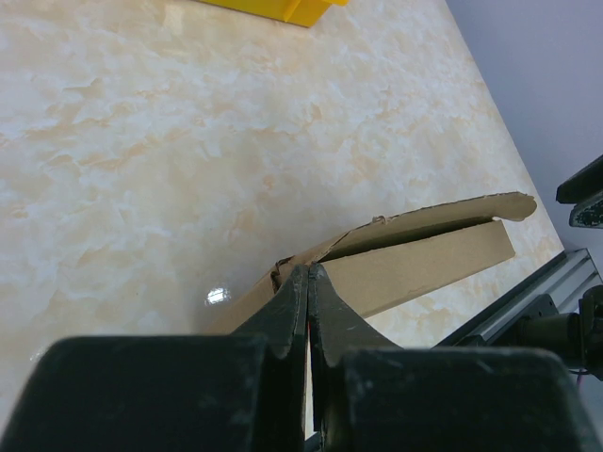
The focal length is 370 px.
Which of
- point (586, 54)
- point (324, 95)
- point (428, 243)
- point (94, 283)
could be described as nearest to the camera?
point (428, 243)

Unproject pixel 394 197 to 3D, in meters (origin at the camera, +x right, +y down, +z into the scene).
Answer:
(0.101, -0.034, 0.423)

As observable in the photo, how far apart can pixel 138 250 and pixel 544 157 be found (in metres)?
0.698

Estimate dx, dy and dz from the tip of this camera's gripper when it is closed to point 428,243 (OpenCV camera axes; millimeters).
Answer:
(69, -10, 62)

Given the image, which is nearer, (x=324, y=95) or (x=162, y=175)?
(x=162, y=175)

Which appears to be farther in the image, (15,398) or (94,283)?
(94,283)

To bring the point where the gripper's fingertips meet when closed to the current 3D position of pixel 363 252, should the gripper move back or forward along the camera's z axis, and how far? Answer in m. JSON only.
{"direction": "forward", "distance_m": 0.036}

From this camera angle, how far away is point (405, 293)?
0.633 ft

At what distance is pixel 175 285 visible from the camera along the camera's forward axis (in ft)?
0.865

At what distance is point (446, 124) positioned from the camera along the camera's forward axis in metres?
0.539

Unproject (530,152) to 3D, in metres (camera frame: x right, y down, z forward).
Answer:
(0.417, -0.138, 0.676)

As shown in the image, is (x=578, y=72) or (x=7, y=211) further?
(x=578, y=72)

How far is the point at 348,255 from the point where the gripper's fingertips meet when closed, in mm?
37

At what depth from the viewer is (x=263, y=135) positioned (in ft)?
1.146

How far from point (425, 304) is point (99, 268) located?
1.025 feet

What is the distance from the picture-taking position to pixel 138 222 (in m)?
0.263

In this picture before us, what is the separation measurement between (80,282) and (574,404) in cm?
26.3

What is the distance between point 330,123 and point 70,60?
0.242 meters

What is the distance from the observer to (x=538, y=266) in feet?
1.834

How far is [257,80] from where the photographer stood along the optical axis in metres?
0.367

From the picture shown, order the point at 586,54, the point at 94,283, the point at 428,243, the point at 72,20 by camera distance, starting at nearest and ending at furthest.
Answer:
the point at 428,243 < the point at 94,283 < the point at 72,20 < the point at 586,54

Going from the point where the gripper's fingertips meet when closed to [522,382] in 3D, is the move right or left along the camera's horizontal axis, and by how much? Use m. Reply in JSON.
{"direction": "right", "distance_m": 0.018}

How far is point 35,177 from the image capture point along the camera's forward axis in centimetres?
23.7

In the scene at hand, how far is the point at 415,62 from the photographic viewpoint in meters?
0.548

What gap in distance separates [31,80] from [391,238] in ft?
0.877

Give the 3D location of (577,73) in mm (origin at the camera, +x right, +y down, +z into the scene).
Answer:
(447, -252, 601)

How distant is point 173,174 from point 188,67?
110 millimetres
